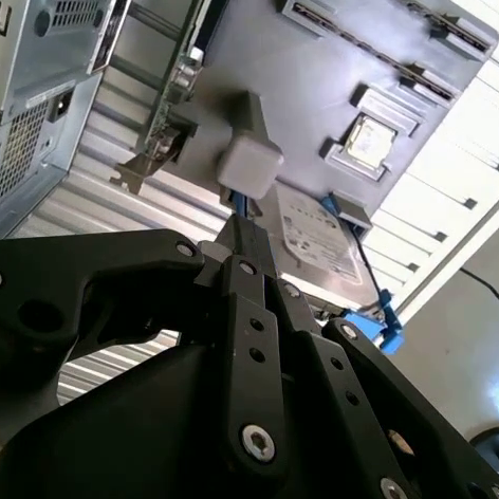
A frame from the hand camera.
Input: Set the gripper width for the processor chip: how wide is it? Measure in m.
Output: 0.035 metres
